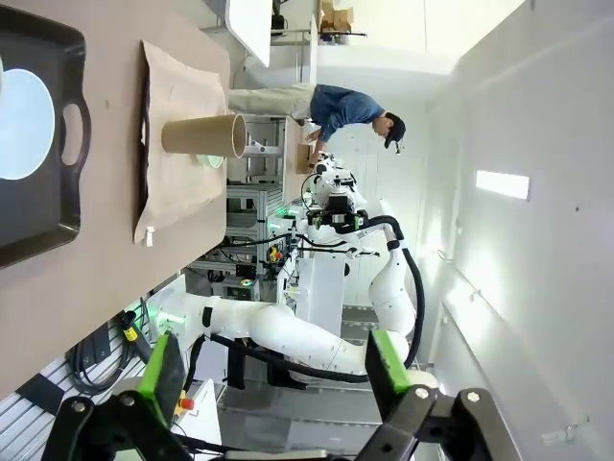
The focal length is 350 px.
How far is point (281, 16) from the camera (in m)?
3.413
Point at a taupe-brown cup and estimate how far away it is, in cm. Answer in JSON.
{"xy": [221, 134], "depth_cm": 61.6}
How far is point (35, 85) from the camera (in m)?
0.267
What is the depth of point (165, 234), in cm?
71.8
